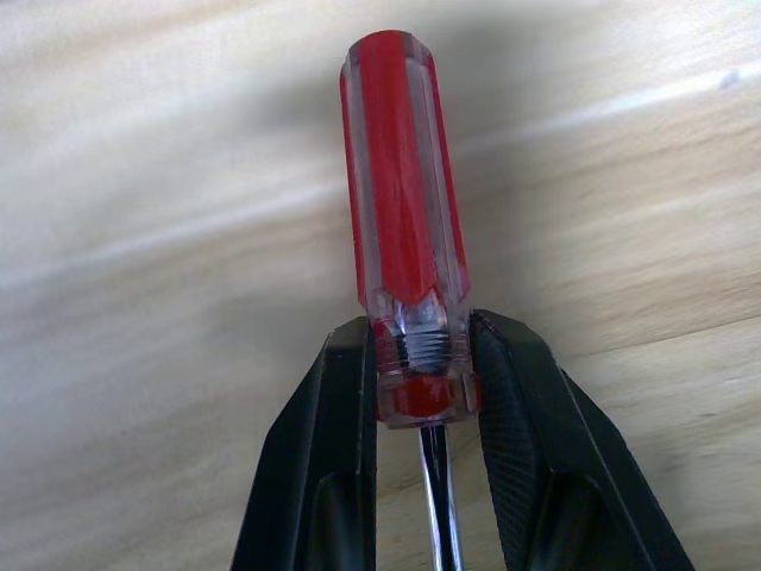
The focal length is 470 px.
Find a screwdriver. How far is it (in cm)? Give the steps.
Location: (404, 202)
Edge pixels: (362, 306), (465, 296)
Size in pixels = √((465 - 362)² + (306 - 296)²) = 103 px
Actual size ≈ 2.1 cm
Depth = focal length · actual size / size in pixels = 470 · 2.1 / 103 = 9.6 cm
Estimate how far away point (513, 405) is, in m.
0.070
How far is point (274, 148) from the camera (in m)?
0.122
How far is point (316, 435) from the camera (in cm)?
6.6
